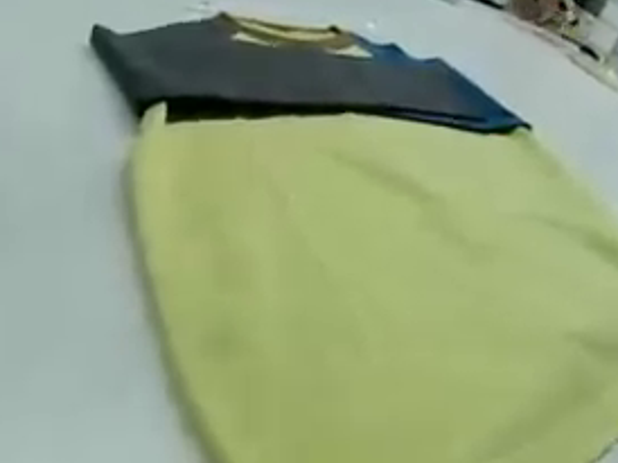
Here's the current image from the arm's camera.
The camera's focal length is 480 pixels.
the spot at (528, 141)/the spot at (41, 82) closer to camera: The spot at (41, 82).
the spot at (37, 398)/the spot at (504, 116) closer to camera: The spot at (37, 398).
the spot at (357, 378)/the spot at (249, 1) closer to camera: The spot at (357, 378).
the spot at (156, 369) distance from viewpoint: 5.5 in.
